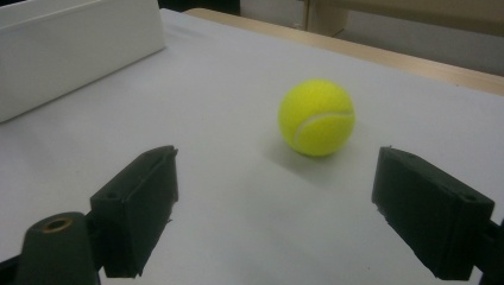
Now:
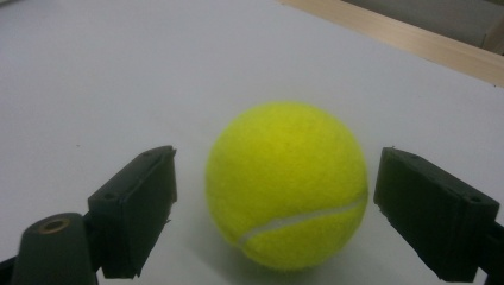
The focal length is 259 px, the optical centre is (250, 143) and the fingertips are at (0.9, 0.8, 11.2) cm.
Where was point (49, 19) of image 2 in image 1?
[171, 62]
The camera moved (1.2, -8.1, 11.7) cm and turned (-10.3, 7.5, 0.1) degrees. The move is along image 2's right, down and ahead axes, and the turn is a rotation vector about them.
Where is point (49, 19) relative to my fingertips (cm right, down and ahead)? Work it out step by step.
Match in image 1: (171, 62)
Lens distortion: small
Without the rotation = (171, 62) rotated by (10.3, -7.5, -0.1) degrees = (124, 1)
Disparity in x = 124 - 49 = 75 px
Pixels from centre = 124 - 250 = -126 px
Depth = (focal length · move right - pixels from centre · move ahead) / disparity = (259 · 1.2 - (-126) · 11.7) / 75 = (310.8 - (-1474.2)) / 75 = 1785 / 75 = 23.8 cm
Right of the camera ≈ -18.8 cm
Down from the camera ≈ -11.4 cm
From the fingertips = (right, down, depth) - fingertips = (-18.8, -11.4, 23.8) - (0.9, 0.8, 11.2) = (-19.7, -12.2, 12.6) cm
If I closed now, would that point be between the fingertips? no
